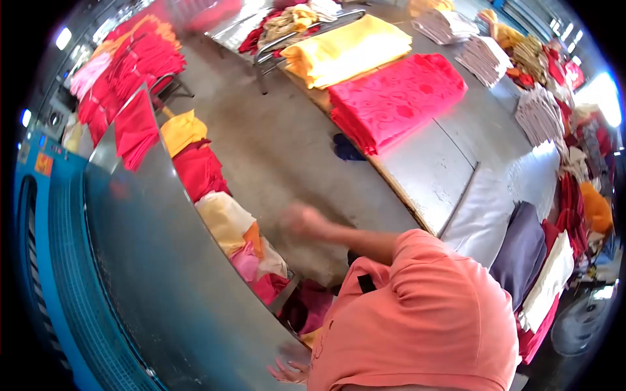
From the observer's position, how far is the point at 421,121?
66.9 centimetres

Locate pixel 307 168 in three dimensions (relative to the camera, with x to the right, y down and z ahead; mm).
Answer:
(-96, -219, 1399)

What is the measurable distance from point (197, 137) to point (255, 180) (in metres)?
0.558

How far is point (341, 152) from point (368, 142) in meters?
0.768

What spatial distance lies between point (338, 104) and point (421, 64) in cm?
53.6

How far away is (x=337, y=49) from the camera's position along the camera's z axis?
0.642 meters

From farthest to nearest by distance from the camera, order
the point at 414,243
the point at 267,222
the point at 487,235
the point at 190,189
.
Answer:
the point at 267,222 > the point at 190,189 > the point at 487,235 > the point at 414,243

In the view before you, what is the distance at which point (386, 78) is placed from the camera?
28.78 inches

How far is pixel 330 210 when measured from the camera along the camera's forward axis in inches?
53.26

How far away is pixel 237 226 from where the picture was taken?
1036 millimetres

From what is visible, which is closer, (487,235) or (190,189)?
(487,235)

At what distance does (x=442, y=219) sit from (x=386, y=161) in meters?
0.305

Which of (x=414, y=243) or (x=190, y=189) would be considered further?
(x=190, y=189)

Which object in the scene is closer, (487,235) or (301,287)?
(487,235)

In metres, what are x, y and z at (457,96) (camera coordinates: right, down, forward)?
(0.634, -0.479, 0.685)

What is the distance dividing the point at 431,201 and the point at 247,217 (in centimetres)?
94.0

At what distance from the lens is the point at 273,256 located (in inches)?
44.29

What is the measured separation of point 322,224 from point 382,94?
1.899 feet

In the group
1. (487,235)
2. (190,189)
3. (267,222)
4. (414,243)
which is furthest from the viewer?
(267,222)

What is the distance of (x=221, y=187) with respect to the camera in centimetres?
112.1

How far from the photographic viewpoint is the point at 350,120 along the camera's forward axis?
0.670m

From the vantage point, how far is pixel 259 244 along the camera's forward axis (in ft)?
3.614

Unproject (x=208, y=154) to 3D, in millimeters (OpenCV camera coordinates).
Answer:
(-758, -299, 1169)
